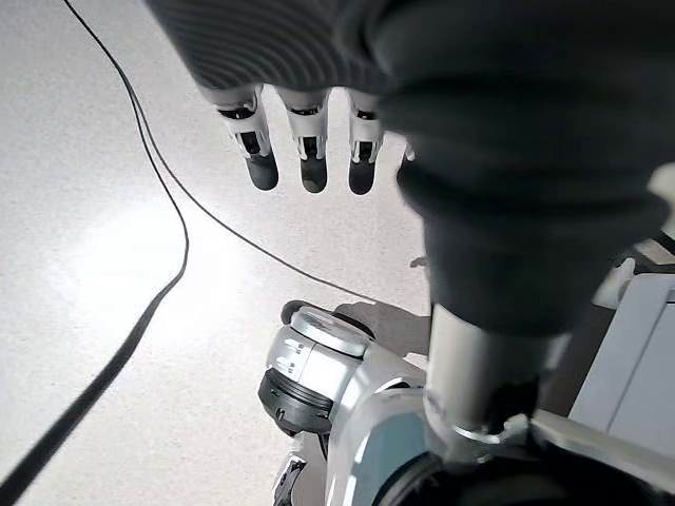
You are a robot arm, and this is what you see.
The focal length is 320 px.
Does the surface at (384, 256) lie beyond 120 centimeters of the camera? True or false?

False.

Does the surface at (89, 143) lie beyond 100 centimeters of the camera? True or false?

False.

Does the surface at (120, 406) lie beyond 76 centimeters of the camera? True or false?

False.

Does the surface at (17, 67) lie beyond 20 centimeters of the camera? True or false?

True.

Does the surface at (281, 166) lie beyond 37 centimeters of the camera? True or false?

True.

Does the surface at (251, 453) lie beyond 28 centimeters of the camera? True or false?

True.

